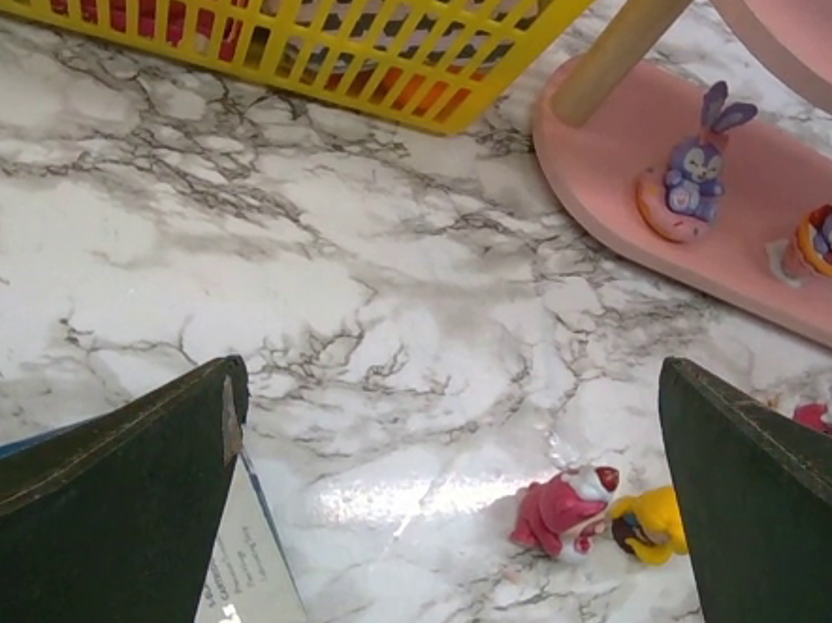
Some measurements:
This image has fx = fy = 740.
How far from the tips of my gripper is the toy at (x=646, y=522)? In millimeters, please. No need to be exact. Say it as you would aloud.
two hundred eighty-five millimetres
